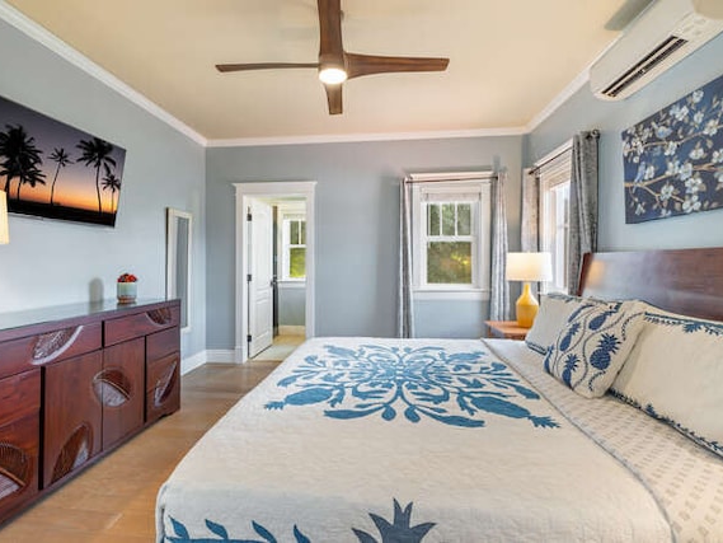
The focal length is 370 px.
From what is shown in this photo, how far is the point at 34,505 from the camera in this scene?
70.0 inches

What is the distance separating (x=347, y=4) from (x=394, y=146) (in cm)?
214

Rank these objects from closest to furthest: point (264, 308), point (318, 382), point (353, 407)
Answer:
1. point (353, 407)
2. point (318, 382)
3. point (264, 308)

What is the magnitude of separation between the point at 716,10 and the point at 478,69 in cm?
139

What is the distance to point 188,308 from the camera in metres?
3.98

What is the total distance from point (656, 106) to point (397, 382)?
2.15 meters

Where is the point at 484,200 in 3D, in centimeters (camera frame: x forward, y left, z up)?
(408, -134, 78)

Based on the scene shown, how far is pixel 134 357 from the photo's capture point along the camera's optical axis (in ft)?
8.03

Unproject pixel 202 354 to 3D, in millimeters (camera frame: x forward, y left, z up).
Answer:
(4332, 1906, -987)

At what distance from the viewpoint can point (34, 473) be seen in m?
1.74

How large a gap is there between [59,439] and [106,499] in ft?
1.30

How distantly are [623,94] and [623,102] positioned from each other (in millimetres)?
132

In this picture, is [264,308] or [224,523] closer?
[224,523]

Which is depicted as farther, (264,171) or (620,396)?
(264,171)

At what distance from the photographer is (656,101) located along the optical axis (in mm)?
2169

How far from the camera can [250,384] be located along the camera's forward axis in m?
3.66

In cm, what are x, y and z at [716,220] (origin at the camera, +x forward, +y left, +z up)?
(179, -165, 24)

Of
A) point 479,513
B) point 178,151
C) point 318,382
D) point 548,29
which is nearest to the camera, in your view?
point 479,513

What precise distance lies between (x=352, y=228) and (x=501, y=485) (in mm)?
3500

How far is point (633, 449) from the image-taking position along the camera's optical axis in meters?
1.09

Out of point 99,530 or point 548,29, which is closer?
point 99,530

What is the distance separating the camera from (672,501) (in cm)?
88

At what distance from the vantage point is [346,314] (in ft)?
14.0
